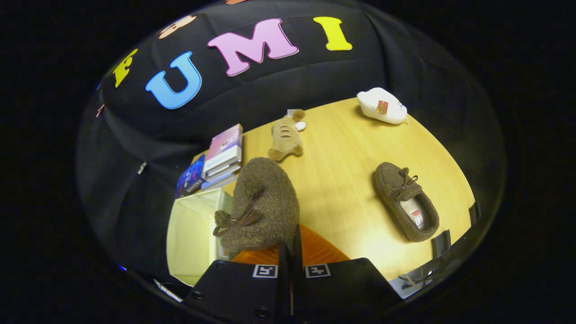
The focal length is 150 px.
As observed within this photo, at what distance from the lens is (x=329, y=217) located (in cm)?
33.6

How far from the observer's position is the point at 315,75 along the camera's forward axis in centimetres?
59.1

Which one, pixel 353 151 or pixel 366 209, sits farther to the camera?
pixel 353 151

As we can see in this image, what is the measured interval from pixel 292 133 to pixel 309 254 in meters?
0.46

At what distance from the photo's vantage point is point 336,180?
393 mm

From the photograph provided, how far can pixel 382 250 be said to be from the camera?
9.18 inches

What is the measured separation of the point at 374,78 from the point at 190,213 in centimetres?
114.6

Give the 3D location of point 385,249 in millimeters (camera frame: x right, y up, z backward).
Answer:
(210, -212, -231)

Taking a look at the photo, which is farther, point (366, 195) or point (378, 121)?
point (378, 121)

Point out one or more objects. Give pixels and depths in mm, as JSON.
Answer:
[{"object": "brown fuzzy shoe", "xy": [263, 207], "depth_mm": 123}, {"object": "tan plush toy", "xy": [286, 135], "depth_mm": 490}, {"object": "white plush toy", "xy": [382, 105], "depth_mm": 369}, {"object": "wooden table", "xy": [342, 180], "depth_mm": 389}, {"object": "open cream storage box", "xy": [193, 233], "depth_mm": 305}]

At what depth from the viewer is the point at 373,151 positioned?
406 millimetres

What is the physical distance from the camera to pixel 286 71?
55.2cm

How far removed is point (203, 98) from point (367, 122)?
2.503 ft

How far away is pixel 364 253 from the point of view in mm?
248

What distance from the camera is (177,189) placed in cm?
61.2

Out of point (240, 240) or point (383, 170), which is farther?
point (383, 170)

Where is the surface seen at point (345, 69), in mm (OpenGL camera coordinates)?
(281, 597, -577)

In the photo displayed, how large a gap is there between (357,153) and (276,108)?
50.0 centimetres
